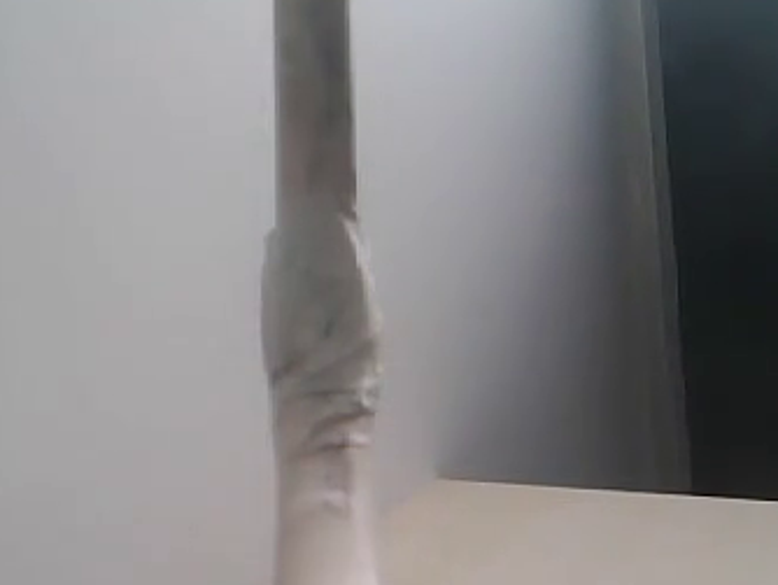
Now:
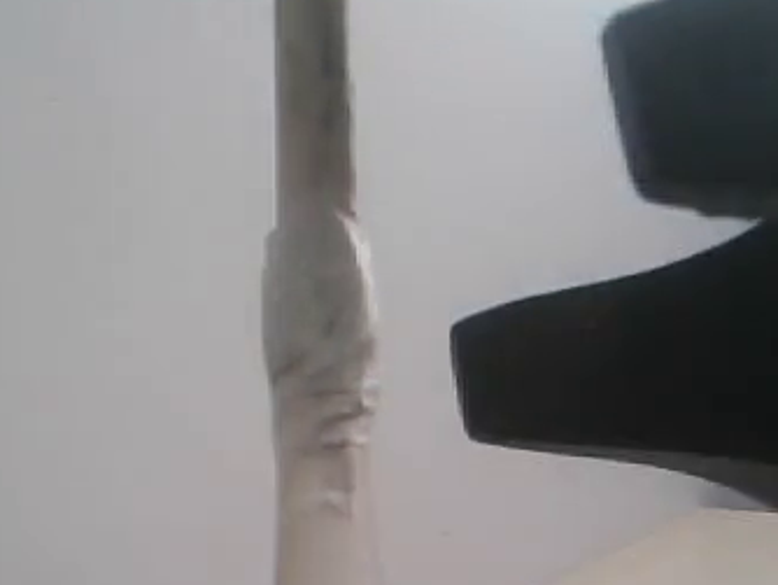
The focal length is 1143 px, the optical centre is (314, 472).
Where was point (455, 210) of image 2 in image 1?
[183, 200]
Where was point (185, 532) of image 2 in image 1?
out of view
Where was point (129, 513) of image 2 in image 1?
out of view
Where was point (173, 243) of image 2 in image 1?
out of view
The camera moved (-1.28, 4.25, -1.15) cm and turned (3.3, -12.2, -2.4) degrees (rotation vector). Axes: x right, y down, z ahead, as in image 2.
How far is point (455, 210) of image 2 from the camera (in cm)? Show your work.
Match in image 1: (183, 200)
Lens distortion: small
Without the rotation = (183, 200) rotated by (-3.3, 12.2, 2.4) degrees = (437, 269)
Shift in y = 269 - 210 = 59 px
Pixels from centre = 269 - 472 = -203 px
Depth = (focal length * move down - pixels from centre * move ahead) / shift = (1143 * 4.25 - (-203) * (-1.15)) / 59 = (4857.75 - 233.45) / 59 = 4624.3 / 59 = 78.4 cm
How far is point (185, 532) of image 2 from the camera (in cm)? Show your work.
Match in image 1: out of view, so can't triangulate
Depth by eye ≈ 68.6 cm
